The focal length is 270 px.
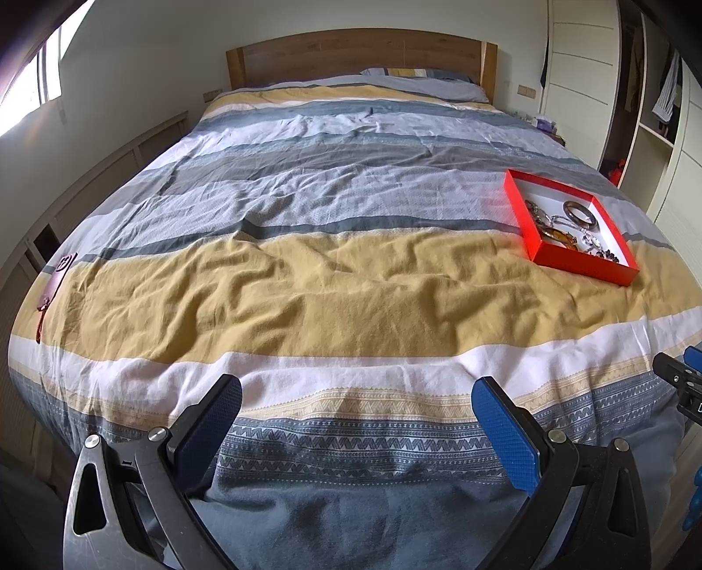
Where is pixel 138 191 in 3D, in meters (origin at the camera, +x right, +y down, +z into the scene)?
(-0.560, -0.275, 0.486)

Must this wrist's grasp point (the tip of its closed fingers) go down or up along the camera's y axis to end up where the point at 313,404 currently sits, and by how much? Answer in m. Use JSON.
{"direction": "down", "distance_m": 0.032}

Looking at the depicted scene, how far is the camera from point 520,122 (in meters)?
0.897

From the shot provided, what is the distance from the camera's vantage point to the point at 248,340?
0.686 feet

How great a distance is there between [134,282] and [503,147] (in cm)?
87.0

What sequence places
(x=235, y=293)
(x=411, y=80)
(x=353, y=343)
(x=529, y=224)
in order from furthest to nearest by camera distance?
(x=411, y=80)
(x=529, y=224)
(x=235, y=293)
(x=353, y=343)

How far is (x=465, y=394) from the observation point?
0.166 meters

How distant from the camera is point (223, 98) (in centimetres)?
108.8

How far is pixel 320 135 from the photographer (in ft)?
1.989

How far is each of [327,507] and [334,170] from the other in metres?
0.469

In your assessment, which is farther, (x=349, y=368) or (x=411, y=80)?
(x=411, y=80)

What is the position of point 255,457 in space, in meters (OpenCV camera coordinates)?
(-0.062, 0.097, 0.137)

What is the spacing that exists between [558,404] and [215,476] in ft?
0.810

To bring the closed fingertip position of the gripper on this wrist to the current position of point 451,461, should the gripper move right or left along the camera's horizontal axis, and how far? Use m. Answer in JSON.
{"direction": "right", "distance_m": 0.059}

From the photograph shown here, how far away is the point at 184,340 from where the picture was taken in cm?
22.7

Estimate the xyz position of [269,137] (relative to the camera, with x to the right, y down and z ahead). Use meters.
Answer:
(-0.249, -0.463, 0.646)

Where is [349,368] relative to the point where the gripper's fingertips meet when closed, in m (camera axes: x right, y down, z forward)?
(-0.004, 0.014, 0.051)

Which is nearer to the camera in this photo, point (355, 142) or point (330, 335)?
point (330, 335)

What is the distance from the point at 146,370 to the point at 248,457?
152mm

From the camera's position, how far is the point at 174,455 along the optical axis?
0.054 meters

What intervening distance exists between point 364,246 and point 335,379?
0.535 feet

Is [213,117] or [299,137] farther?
[213,117]

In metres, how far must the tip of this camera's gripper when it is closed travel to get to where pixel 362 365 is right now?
0.069

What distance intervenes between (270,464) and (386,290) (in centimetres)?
16.1

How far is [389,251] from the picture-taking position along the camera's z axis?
0.284 metres

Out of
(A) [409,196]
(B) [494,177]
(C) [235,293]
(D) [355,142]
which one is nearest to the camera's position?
(C) [235,293]

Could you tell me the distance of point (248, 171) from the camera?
0.465 metres
